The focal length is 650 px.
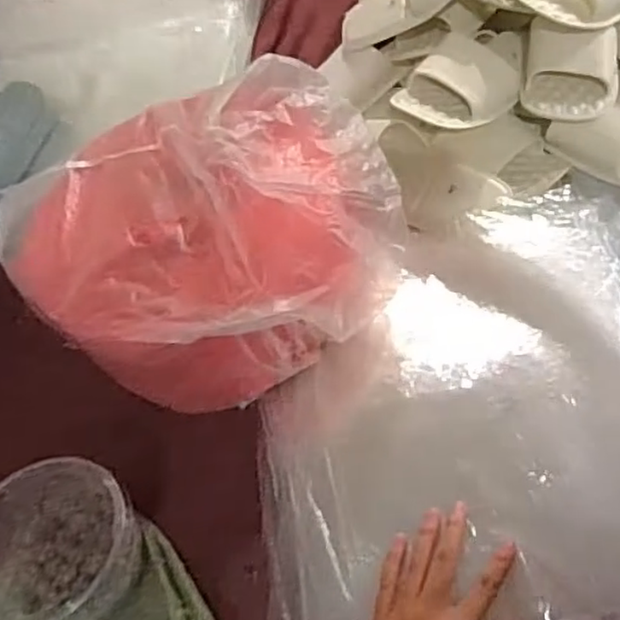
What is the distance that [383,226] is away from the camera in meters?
0.549

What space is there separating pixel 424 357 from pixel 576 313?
13.9cm

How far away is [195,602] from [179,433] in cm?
18.2

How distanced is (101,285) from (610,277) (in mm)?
425

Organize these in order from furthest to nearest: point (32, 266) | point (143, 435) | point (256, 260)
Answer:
point (143, 435) > point (32, 266) > point (256, 260)

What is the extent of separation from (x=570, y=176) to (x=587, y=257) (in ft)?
0.410

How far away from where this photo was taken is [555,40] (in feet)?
2.122

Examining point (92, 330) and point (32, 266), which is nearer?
point (92, 330)

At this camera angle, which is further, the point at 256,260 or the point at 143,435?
the point at 143,435

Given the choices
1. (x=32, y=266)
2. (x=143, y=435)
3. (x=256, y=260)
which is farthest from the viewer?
(x=143, y=435)

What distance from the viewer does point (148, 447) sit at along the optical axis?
2.222 feet

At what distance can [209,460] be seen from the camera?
0.701 metres

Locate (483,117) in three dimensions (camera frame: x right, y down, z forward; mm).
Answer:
(174, -194, 623)

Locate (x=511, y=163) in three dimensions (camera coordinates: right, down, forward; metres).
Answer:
(0.213, -0.155, 0.653)

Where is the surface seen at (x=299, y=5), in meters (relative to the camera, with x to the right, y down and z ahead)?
(-0.012, -0.433, 0.918)

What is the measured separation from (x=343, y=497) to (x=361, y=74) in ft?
1.555

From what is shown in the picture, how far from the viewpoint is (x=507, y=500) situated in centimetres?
50.8

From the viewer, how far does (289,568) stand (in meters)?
0.528

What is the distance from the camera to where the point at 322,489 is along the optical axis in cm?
53.9

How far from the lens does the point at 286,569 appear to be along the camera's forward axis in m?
0.530

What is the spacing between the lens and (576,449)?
0.506 metres

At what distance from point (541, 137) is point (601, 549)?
41.9cm

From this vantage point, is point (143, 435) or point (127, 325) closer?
point (127, 325)
